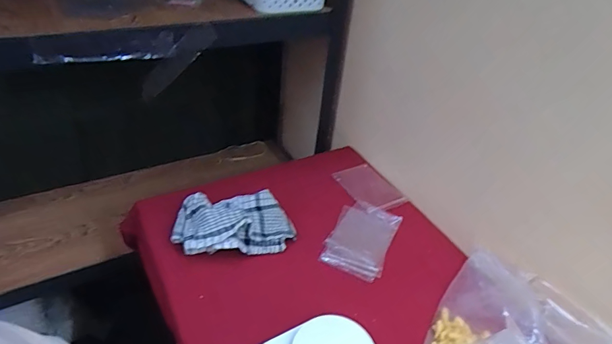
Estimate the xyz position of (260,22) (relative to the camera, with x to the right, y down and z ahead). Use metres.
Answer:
(-0.079, -0.261, 0.699)

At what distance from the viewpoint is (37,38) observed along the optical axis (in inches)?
21.66

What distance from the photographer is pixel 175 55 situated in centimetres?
69.2

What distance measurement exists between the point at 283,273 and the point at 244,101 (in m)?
0.893

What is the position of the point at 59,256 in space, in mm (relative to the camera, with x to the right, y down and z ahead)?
(-538, 184, 874)

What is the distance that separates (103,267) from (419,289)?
26.48 inches

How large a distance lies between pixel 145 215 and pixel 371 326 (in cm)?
44.9

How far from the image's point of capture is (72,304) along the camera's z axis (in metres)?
1.047

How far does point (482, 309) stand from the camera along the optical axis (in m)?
0.606

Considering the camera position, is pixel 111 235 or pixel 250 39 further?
pixel 111 235

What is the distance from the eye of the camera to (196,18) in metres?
0.738

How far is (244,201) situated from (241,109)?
0.846m

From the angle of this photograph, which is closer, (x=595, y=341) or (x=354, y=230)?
(x=595, y=341)

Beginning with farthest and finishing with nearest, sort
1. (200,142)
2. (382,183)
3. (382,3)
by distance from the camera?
(200,142)
(382,3)
(382,183)

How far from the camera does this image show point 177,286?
2.249 feet

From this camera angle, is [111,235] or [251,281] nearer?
[251,281]

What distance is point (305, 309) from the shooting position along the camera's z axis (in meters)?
0.714

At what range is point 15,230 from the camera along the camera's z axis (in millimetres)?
886

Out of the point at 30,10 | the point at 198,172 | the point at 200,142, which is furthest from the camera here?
the point at 200,142

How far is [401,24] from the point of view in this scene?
3.409 feet

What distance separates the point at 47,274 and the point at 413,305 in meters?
0.745

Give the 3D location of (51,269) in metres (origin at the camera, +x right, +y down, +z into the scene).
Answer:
(-0.541, 0.206, 0.852)

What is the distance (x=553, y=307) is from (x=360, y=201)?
1.248 feet
